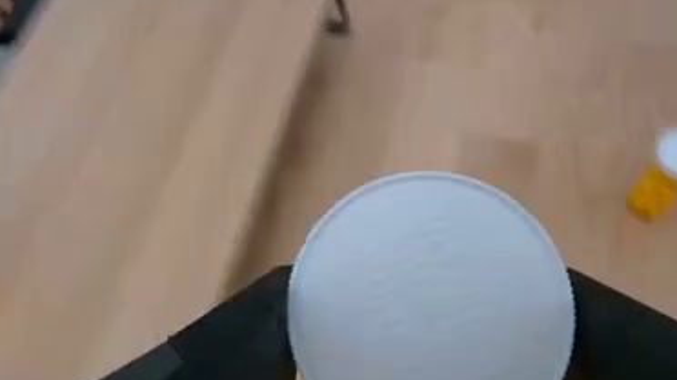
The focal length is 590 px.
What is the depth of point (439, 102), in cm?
38.5
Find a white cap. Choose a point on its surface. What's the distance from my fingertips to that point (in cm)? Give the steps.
Where the fingertips would meet: at (423, 301), depth ≈ 11.0 cm
White cap: at (430, 299), depth ≈ 8.7 cm
Forward = object depth - fingertip depth = 8.7 - 11.0 = -2.3 cm
Right of the fingertips ≈ -0.1 cm
Down from the fingertips ≈ -0.4 cm
Total distance = √(forward² + right² + down²) = √((-2.3)² + (-0.1)² + (-0.4)²) = 2.3 cm
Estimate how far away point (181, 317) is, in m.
0.294
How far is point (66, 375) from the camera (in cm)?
28.7
